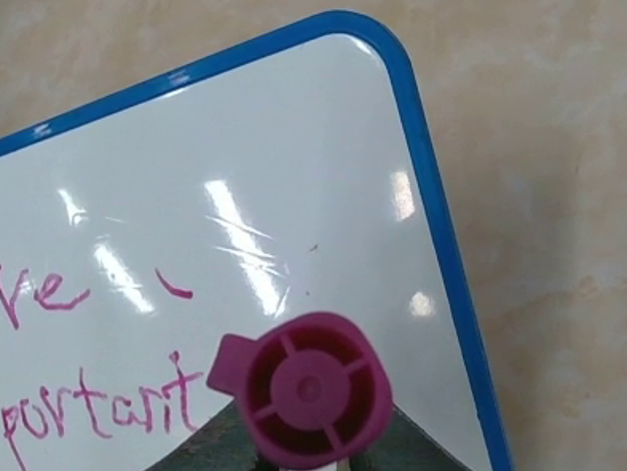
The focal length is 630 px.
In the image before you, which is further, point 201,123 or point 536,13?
point 536,13

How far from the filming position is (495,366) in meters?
0.27

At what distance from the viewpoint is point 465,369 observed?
182 millimetres

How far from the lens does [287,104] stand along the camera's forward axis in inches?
7.15

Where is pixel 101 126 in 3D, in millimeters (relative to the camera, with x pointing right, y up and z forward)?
(-69, 35, 209)

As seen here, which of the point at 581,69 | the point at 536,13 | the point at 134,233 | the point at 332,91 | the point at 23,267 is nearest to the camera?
the point at 332,91

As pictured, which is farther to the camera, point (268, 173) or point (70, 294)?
point (70, 294)

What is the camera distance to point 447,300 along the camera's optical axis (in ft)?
0.59

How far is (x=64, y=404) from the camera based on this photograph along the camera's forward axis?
25.1 cm

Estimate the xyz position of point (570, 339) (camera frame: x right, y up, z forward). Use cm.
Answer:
(10.7, -4.3, 25.5)

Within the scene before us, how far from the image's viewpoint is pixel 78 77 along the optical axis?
1.511 feet

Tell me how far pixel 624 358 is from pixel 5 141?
248 millimetres

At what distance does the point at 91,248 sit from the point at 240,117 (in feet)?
0.26

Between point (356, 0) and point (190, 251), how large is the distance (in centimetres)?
22.3

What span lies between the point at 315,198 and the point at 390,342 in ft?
0.16

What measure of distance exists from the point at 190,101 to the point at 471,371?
0.12m

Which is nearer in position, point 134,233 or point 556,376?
point 134,233

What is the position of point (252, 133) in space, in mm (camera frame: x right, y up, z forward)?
(-18, 30, 188)

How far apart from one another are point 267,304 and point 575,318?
0.449ft

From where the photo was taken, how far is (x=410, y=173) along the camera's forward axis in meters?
0.17

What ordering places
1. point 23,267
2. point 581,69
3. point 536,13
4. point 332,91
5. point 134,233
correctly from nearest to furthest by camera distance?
point 332,91
point 134,233
point 23,267
point 581,69
point 536,13

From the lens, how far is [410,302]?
183 mm

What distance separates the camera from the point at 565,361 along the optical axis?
0.25m
